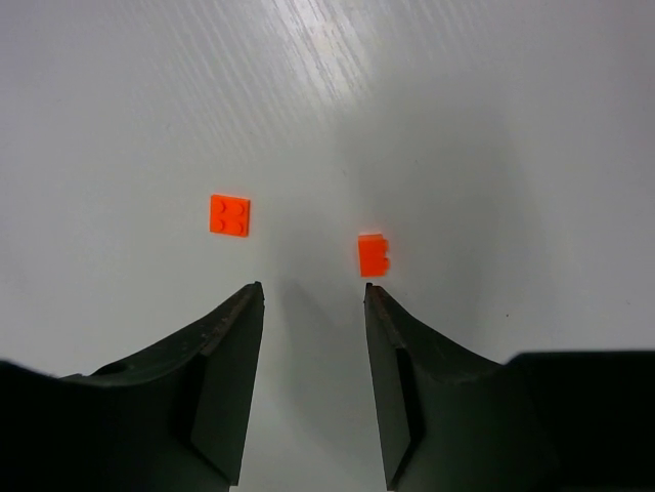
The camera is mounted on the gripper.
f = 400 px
[request] Could you check which is nearer to the camera, pixel (x=319, y=172) or pixel (x=22, y=255)?
[reply] pixel (x=319, y=172)
[request] How far away from the viewer does pixel (x=398, y=412) sit in meters?
[reply] 0.082
[request] Camera-to-flat plate at (x=230, y=215) range in meters?
[reply] 0.169
[request] Which would the camera see as farther away: pixel (x=463, y=55) or pixel (x=485, y=369)?
[reply] pixel (x=463, y=55)
[request] Tell me how far into the scene pixel (x=552, y=211) sits, measured from the camera. Measure in meters.
[reply] 0.156
[request] So how far away from us is pixel (x=493, y=202) in this picture in meters?
[reply] 0.157
